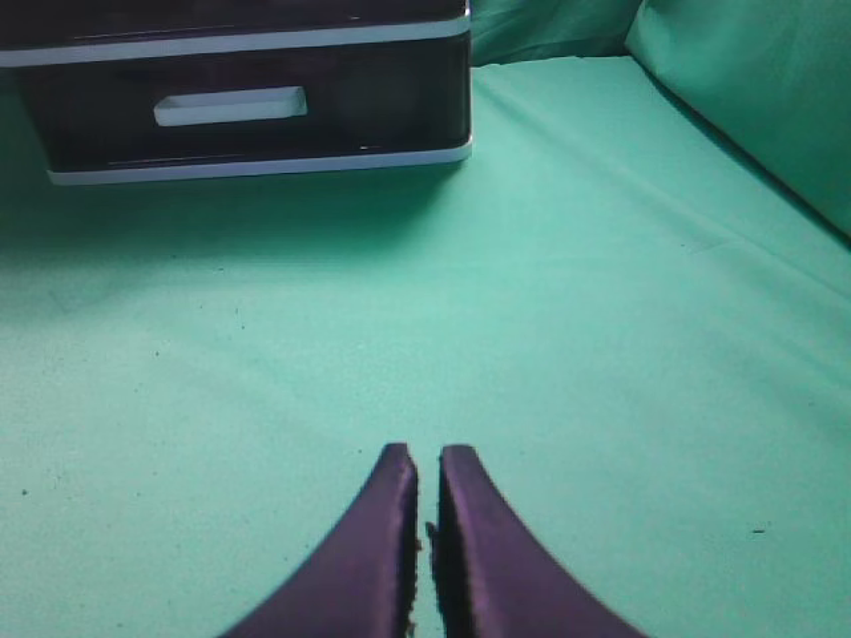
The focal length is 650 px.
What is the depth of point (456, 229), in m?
0.42
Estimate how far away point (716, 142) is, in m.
0.49
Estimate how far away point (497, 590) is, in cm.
7.2
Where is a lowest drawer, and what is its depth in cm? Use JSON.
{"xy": [241, 112], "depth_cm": 45.1}
